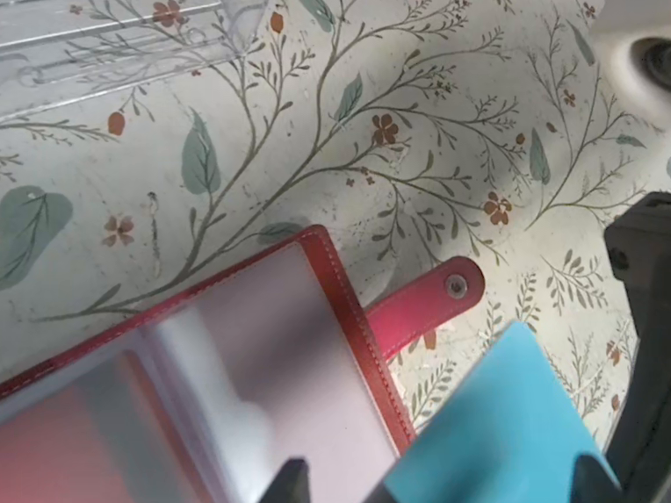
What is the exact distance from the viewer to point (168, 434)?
209mm

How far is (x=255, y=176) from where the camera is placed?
25.1 cm

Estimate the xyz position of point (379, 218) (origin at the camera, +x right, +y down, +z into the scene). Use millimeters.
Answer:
(22, -15, 275)

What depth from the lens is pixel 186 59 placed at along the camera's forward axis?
0.245 m

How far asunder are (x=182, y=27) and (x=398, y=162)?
0.365ft

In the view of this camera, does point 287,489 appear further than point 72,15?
No

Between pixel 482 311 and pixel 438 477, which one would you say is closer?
pixel 438 477

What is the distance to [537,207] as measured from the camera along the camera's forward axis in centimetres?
32.5

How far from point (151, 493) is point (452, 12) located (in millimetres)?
262

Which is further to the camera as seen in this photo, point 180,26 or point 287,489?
point 180,26

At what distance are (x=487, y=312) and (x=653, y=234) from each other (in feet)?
0.434

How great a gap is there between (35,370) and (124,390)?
0.026 metres

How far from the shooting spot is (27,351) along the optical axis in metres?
0.207

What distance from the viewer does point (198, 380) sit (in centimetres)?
21.7

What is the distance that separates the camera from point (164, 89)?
0.241m

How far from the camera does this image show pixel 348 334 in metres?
0.247

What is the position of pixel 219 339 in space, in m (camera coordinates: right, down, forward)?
(-0.038, 0.027, 0.222)

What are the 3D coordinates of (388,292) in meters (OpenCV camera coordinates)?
(0.026, 0.016, 0.270)

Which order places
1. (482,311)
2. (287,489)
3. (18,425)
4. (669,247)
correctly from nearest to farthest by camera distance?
(287,489)
(669,247)
(18,425)
(482,311)

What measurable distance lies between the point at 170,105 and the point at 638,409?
192 millimetres

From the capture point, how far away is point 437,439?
0.103 meters

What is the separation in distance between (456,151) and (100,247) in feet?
0.565

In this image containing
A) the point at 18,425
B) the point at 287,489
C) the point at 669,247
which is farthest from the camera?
the point at 18,425
